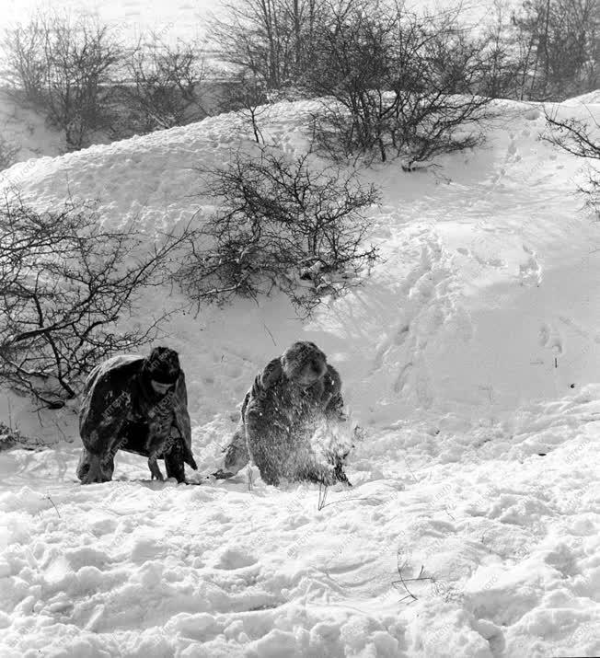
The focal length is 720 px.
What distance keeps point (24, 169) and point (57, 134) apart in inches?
511

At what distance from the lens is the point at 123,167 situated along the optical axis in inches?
563

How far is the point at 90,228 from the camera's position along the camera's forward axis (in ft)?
41.3

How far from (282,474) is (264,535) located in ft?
7.53

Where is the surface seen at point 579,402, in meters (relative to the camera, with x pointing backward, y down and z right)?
(-8.45, 0.87, 3.30)

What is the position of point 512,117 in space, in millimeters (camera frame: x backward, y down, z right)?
(-15797, -4674, 4684)

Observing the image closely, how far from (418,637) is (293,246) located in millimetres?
9437

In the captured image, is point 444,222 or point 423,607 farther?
point 444,222

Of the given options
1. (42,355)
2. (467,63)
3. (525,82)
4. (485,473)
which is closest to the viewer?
(485,473)

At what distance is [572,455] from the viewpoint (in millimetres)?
6340

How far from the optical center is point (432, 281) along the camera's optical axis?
10.9 meters

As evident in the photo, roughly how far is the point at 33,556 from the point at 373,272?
8.50 meters

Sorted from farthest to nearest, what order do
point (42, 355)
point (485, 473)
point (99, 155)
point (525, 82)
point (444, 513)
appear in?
point (525, 82)
point (99, 155)
point (42, 355)
point (485, 473)
point (444, 513)

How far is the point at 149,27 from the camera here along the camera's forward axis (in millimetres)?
32125

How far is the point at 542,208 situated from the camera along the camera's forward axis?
39.8 feet

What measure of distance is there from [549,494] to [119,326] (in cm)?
778

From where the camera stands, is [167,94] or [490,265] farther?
[167,94]

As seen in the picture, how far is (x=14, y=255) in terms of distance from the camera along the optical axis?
8.86 m

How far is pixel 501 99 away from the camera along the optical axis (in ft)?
55.0

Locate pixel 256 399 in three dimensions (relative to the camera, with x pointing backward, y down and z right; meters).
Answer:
(-6.21, 0.62, -0.38)

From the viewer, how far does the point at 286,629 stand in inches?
121

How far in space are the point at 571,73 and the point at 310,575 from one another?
27863 millimetres
